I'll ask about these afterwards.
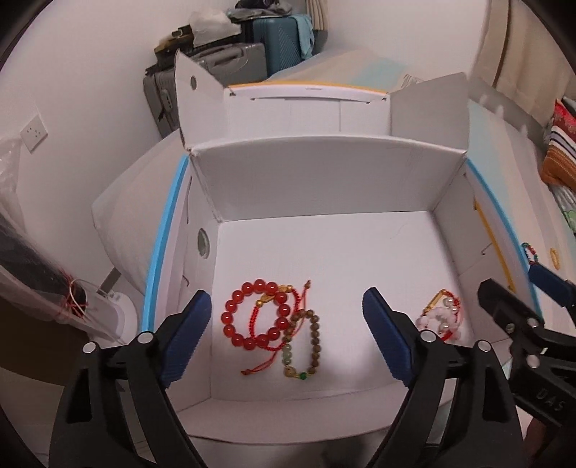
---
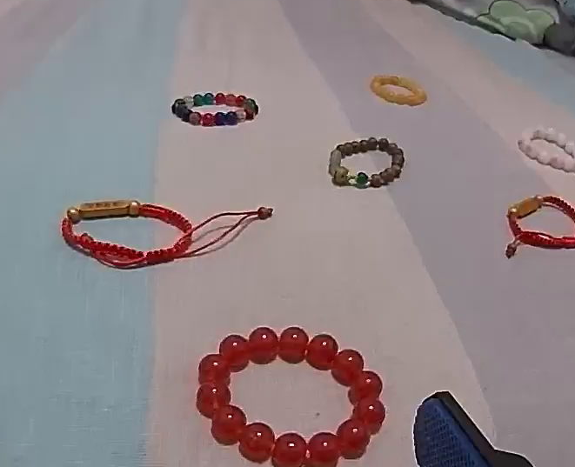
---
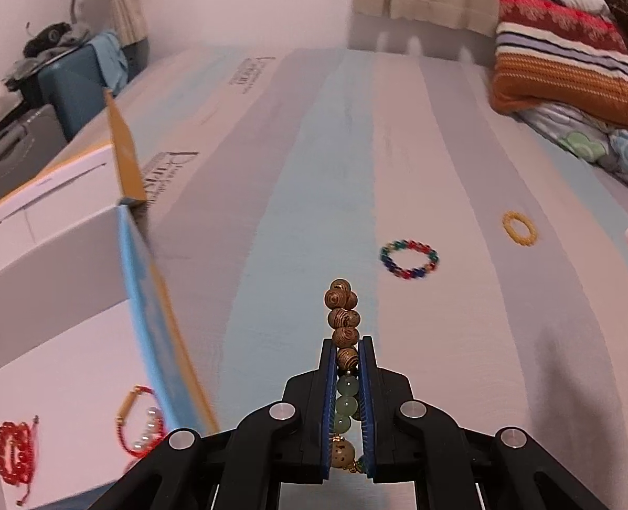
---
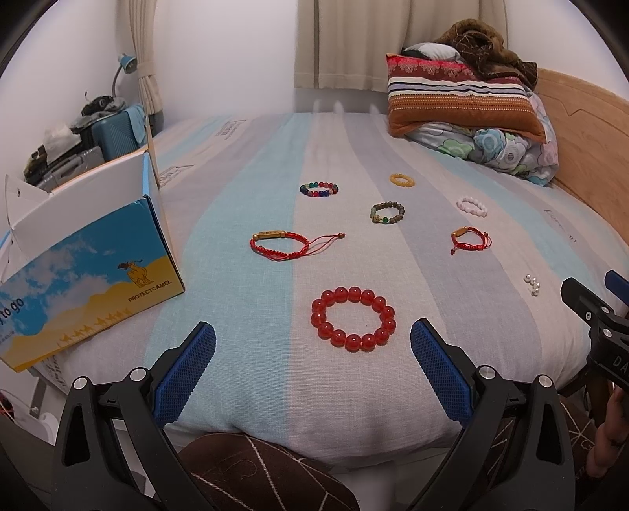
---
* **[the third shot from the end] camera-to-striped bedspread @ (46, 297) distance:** 24.6cm.
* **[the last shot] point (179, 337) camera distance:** 20.1cm.
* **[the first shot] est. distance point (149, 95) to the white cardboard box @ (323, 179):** 77.9cm.
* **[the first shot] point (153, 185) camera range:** 33.9cm.
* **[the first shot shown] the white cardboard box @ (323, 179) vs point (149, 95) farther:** Point (149, 95).
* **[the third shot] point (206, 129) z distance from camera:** 64.7cm.
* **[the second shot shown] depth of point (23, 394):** 20.1cm.
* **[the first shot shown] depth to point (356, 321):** 22.1cm.
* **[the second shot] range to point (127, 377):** 21.8cm.
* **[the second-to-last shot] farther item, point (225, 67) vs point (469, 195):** Point (225, 67).
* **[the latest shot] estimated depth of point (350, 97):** 110.9cm.
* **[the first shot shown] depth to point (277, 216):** 29.3cm.
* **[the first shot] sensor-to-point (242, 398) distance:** 17.9cm.
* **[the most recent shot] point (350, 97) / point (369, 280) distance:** 125.5cm.
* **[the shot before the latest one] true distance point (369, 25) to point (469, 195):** 87.8cm.
